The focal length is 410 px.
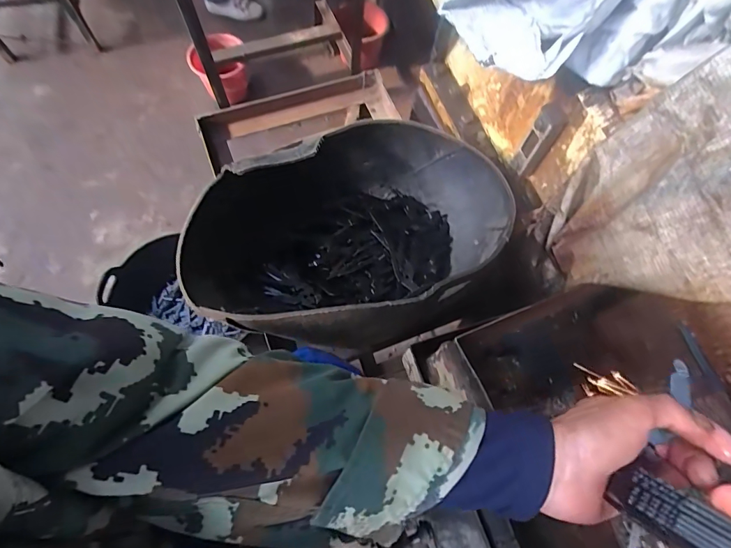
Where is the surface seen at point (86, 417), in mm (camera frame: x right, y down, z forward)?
(-137, 71, 204)

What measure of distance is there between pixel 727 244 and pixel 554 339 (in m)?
0.30

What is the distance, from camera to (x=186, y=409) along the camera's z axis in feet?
0.77

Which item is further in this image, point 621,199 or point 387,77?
point 387,77

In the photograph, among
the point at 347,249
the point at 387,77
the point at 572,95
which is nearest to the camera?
the point at 572,95

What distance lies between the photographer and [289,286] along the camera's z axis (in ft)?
2.18

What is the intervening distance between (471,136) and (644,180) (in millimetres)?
334

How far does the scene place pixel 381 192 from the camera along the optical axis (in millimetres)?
747

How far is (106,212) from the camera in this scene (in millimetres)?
1596

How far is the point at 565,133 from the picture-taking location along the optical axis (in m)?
0.52

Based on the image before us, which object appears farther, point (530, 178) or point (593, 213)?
point (530, 178)

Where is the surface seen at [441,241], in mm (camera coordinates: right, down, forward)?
(124, -53, 681)

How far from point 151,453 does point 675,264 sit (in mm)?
423

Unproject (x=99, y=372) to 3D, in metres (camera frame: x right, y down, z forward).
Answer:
(-0.136, 0.050, 0.212)

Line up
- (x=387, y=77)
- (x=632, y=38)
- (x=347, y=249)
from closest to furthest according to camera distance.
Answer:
(x=632, y=38)
(x=347, y=249)
(x=387, y=77)

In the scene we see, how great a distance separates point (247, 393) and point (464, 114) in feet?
2.06

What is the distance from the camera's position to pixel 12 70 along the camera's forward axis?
6.170 feet

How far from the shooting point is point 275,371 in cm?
27.3

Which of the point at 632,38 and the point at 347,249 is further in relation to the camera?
the point at 347,249

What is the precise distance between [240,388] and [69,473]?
0.09 m

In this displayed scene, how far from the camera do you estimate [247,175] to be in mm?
575

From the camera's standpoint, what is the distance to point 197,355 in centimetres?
26.6

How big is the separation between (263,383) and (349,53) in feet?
5.74
